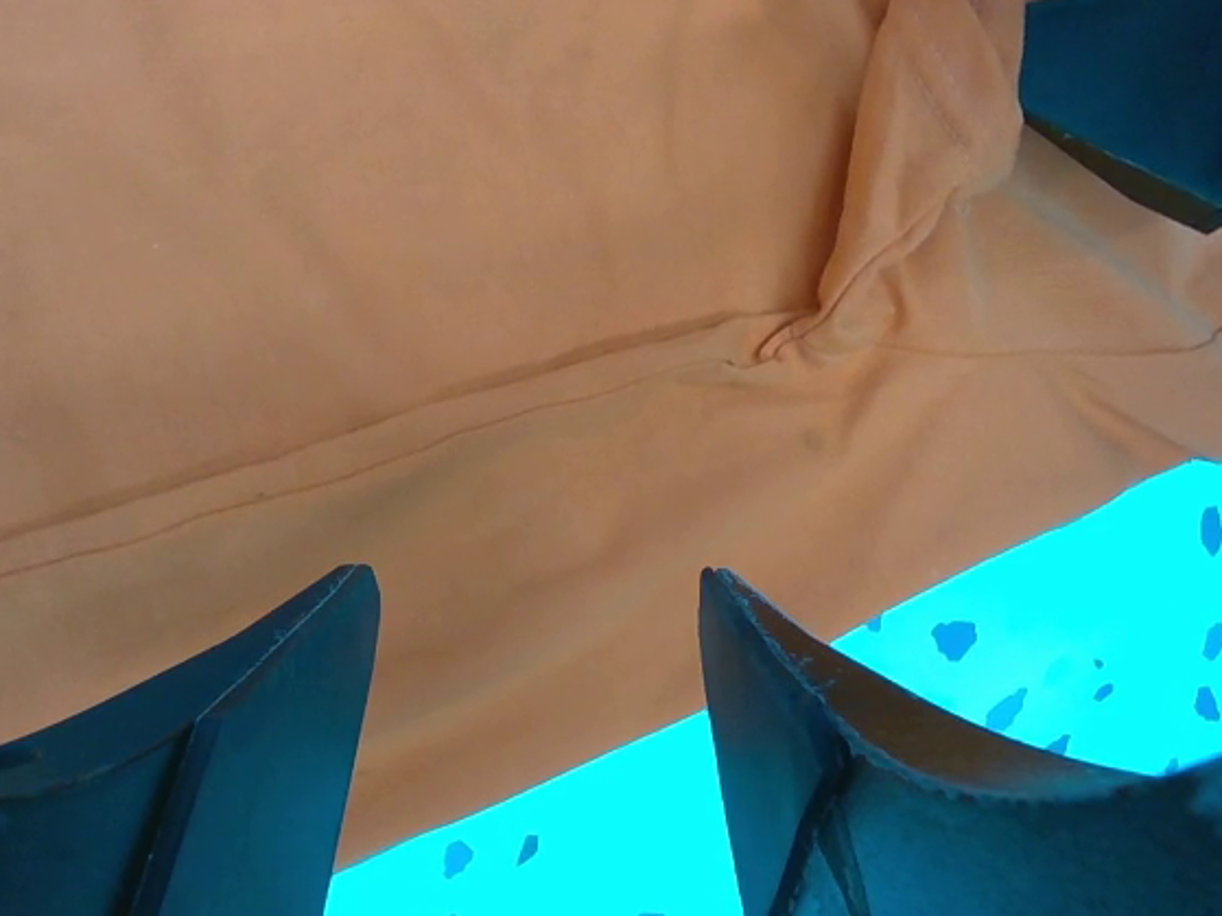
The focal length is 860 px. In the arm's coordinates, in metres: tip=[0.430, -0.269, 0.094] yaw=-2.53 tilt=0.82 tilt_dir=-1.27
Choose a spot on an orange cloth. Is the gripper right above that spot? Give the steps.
Orange cloth: pixel (541, 265)
Where the gripper would land: (452, 514)
Error right in the picture ≈ 0.024 m
Error up in the picture ≈ 0.065 m
Picture right, in the arm's axes = (cos(yaw), sin(yaw)) = (cos(-2.53), sin(-2.53)) = (-0.819, -0.574)
Picture up, in the arm's axes = (-sin(yaw), cos(yaw)) = (0.574, -0.819)
Move = error right × picture right + error up × picture up = 0.024 × (-0.819, -0.574) + 0.065 × (0.574, -0.819) = (0.018, -0.067) m
Target = tip + move = (0.430, -0.269) + (0.018, -0.067) = (0.448, -0.336) m
Length of the move = √(0.018² + (-0.067)²) = 0.069 m
Lined up (within 0.02 m)? 0.069 ≥ 0.02, so no
